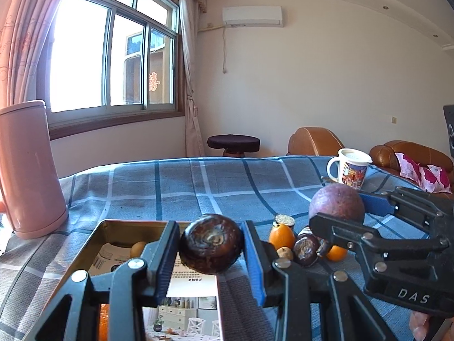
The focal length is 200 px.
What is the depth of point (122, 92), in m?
1.458
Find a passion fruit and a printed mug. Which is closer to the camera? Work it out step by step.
Passion fruit: at (212, 241), depth ≈ 10.6 cm
Printed mug: at (353, 162), depth ≈ 38.6 cm
Compare the depths: 10.6 < 38.6
Closer: passion fruit
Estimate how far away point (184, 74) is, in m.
2.163
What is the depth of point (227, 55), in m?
2.242
